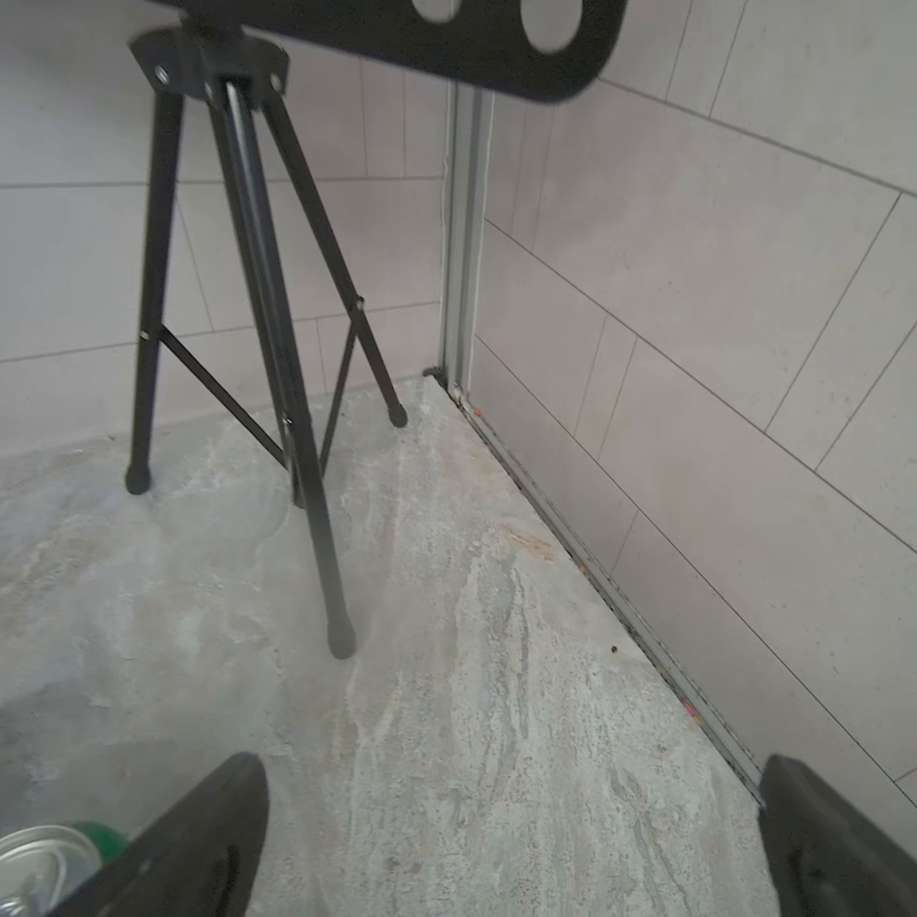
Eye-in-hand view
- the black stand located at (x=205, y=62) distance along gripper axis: 246 mm
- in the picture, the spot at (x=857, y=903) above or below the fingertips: Below
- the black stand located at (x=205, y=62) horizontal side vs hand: Left
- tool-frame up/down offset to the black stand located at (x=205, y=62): 148 mm up
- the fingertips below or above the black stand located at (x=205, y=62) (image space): Below
